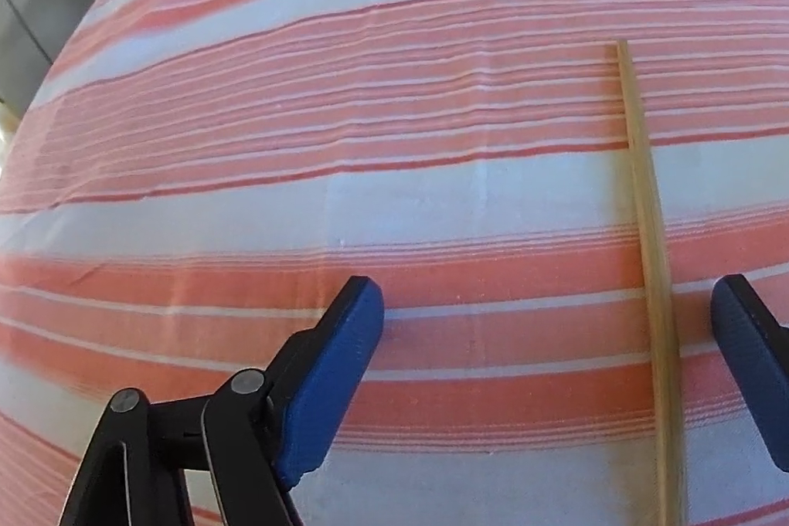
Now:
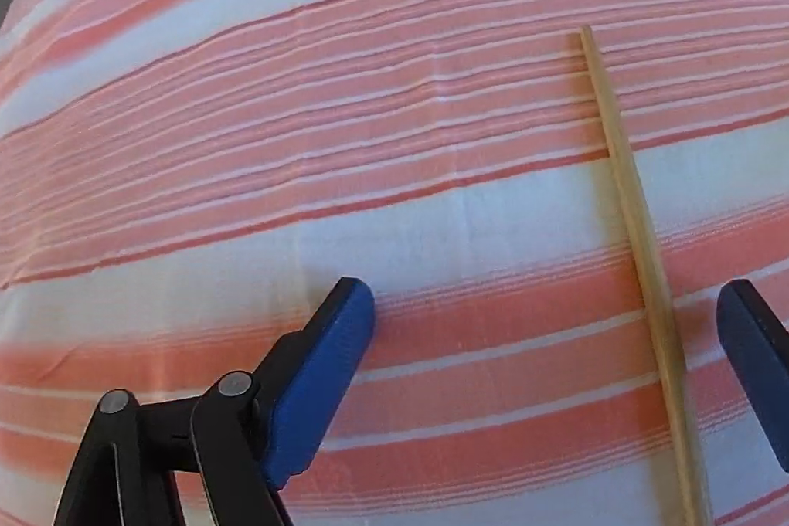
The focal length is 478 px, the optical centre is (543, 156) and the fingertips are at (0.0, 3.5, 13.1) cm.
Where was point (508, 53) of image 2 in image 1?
[548, 56]
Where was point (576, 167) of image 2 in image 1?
[596, 154]
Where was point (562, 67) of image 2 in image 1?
[596, 71]
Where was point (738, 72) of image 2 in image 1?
[764, 87]
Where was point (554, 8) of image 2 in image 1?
[594, 23]
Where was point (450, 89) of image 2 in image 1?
[492, 80]
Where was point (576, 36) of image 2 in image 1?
[612, 47]
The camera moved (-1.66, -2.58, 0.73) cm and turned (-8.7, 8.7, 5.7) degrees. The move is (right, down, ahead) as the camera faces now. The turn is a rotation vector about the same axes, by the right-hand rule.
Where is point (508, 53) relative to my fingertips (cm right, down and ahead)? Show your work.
Same point in image 1: (548, 56)
Lens distortion: small
With the camera's turn undone = (548, 56) rotated by (8.7, -8.7, -5.7) degrees = (459, -21)
Parallax in y = -21 - 53 = -74 px
Pixels from centre = -21 - 156 = -177 px
Depth = (focal length · move down - pixels from centre · move ahead) / parallax = (478 · (-2.58) - (-177) · 0.73) / (-74) = (-1233.24 - (-129.21)) / (-74) = -1104.03 / (-74) = 14.9 cm
Right of the camera = (x - centre x) · depth / focal length = (508 - 543) · 14.9 / 478 = -1.1 cm
Down from the camera = (y - centre y) · depth / focal length = (53 - 156) · 14.9 / 478 = -3.2 cm
From the fingertips = (right, down, depth) - fingertips = (-1.1, -3.2, 14.9) - (0.0, 3.5, 13.1) = (-1.1, -6.7, 1.8) cm
Would closing now pinch that exact spot? no
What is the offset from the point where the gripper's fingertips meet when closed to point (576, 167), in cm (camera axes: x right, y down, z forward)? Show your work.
Same point in image 1: (596, 154)
Lens distortion: small
With the camera's turn undone = (596, 154) rotated by (8.7, -8.7, -5.7) degrees = (519, 79)
Parallax in y = 79 - 167 = -88 px
Pixels from centre = 79 - 156 = -77 px
Depth = (focal length · move down - pixels from centre · move ahead) / parallax = (478 · (-2.58) - (-77) · 0.73) / (-88) = (-1233.24 - (-56.21)) / (-88) = -1177.03 / (-88) = 13.4 cm
Right of the camera = (x - centre x) · depth / focal length = (576 - 543) · 13.4 / 478 = 0.9 cm
Down from the camera = (y - centre y) · depth / focal length = (167 - 156) · 13.4 / 478 = 0.3 cm
From the fingertips = (right, down, depth) - fingertips = (0.9, 0.3, 13.4) - (0.0, 3.5, 13.1) = (0.9, -3.2, 0.3) cm
Would closing now pinch that exact spot? no
